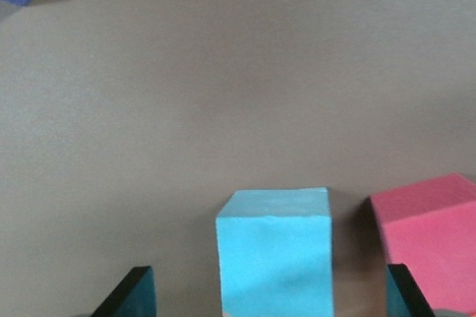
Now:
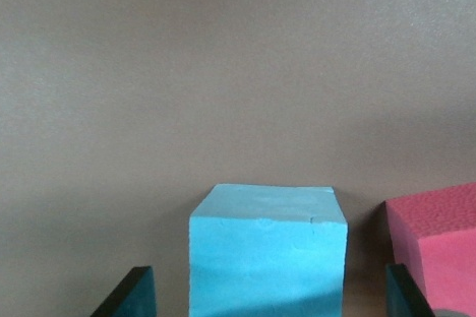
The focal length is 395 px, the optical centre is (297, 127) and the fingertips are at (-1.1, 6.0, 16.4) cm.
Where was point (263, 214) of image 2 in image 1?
[269, 213]
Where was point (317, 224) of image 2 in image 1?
[308, 217]
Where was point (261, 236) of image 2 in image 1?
[268, 228]
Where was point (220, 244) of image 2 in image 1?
[239, 236]
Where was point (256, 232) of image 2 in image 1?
[264, 226]
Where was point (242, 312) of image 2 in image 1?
[258, 285]
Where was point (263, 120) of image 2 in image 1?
[270, 138]
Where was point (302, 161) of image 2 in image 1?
[302, 168]
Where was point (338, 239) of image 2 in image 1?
[324, 228]
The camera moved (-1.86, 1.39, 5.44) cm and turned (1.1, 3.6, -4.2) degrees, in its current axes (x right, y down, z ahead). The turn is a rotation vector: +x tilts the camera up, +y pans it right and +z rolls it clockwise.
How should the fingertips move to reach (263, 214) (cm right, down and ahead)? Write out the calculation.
Same point in image 1: (269, 213)
Lens distortion: small
With the camera's turn undone = (269, 213) rotated by (-1.1, -3.6, 4.2) degrees = (237, 218)
Shift in x = 237 - 263 = -26 px
Pixels from centre = 237 - 297 = -60 px
Depth = (focal length * move right - pixels from centre * move ahead) / shift = (395 * (-1.86) - (-60) * 5.44) / (-26) = (-734.7 - (-326.4)) / (-26) = -408.3 / (-26) = 15.7 cm
Right of the camera = (x - centre x) * depth / focal length = (263 - 297) * 15.7 / 395 = -1.4 cm
Down from the camera = (y - centre y) * depth / focal length = (214 - 127) * 15.7 / 395 = 3.5 cm
From the fingertips = (right, down, depth) - fingertips = (-1.4, 3.5, 15.7) - (-1.1, 6.0, 16.4) = (-0.3, -2.5, -0.7) cm
Is that point where the fingertips would close? no
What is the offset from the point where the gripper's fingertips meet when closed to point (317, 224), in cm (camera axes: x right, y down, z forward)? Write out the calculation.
Same point in image 1: (308, 217)
Lens distortion: small
With the camera's turn undone = (308, 217) rotated by (-1.1, -3.6, 4.2) degrees = (276, 225)
Shift in x = 276 - 317 = -41 px
Pixels from centre = 276 - 297 = -21 px
Depth = (focal length * move right - pixels from centre * move ahead) / shift = (395 * (-1.86) - (-21) * 5.44) / (-41) = (-734.7 - (-114.24)) / (-41) = -620.46 / (-41) = 15.1 cm
Right of the camera = (x - centre x) * depth / focal length = (317 - 297) * 15.1 / 395 = 0.8 cm
Down from the camera = (y - centre y) * depth / focal length = (224 - 127) * 15.1 / 395 = 3.7 cm
From the fingertips = (right, down, depth) - fingertips = (0.8, 3.7, 15.1) - (-1.1, 6.0, 16.4) = (1.9, -2.3, -1.3) cm
Is that point where the fingertips would close? no
